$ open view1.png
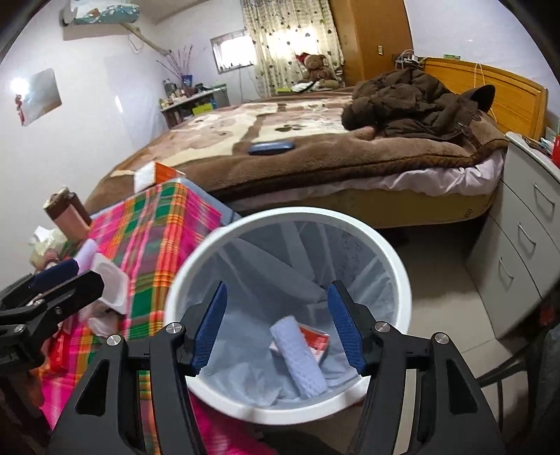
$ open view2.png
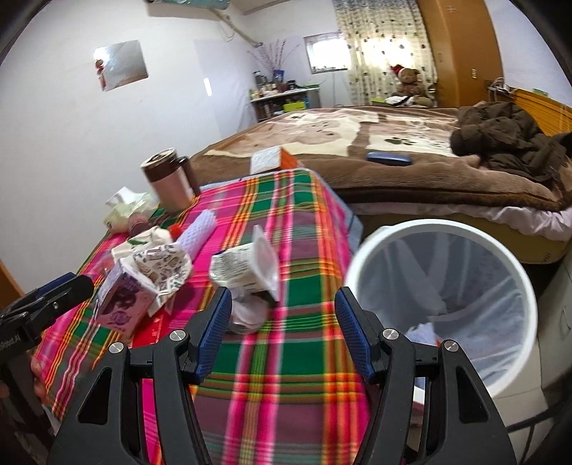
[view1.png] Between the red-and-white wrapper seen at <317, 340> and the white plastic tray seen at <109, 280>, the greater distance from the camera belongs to the red-and-white wrapper.
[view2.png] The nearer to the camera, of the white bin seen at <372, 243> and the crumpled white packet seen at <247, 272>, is the crumpled white packet.
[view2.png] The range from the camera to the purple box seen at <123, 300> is 7.1 inches.
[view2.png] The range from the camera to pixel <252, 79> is 85.8 inches.
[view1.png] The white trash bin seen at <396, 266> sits 7.0 inches from the camera.
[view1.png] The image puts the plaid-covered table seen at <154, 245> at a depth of 11.2 inches.
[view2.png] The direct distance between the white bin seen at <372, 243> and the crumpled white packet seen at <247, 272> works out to 5.9 inches.
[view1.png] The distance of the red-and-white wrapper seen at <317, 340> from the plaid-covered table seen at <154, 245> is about 10.4 inches.
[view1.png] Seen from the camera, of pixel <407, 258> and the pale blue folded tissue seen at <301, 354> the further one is pixel <407, 258>.
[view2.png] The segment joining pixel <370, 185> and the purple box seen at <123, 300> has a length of 21.5 inches.
